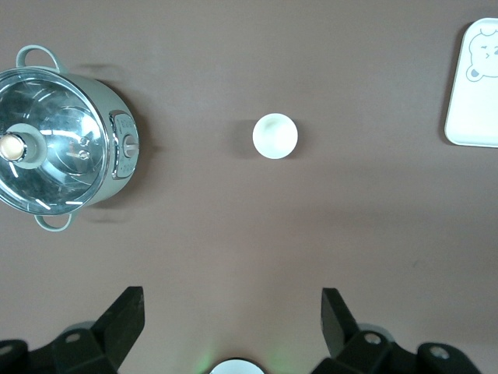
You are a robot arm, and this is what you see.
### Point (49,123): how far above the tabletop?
6.9 cm

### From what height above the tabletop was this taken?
61.1 cm

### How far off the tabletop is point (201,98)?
0.0 cm

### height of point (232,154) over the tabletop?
0.0 cm

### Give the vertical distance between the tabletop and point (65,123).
6.6 cm

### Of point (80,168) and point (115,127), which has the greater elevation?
point (115,127)

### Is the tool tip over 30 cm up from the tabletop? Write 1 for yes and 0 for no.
1

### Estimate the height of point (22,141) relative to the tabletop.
18.5 cm

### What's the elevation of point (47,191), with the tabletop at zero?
10.0 cm

